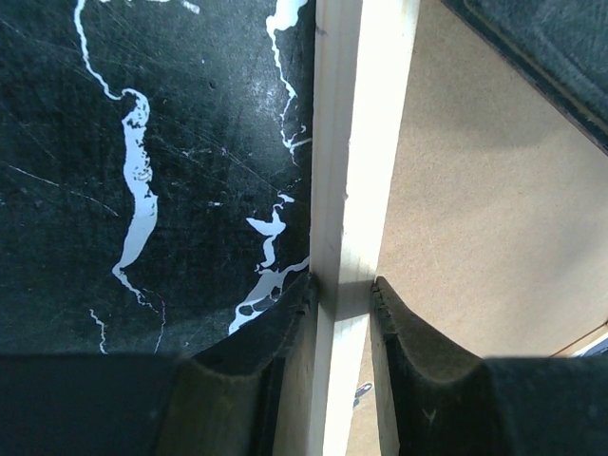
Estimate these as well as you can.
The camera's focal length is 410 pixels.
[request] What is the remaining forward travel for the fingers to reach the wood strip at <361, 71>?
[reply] 5 mm
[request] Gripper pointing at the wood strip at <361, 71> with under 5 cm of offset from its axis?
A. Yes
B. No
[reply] B. No
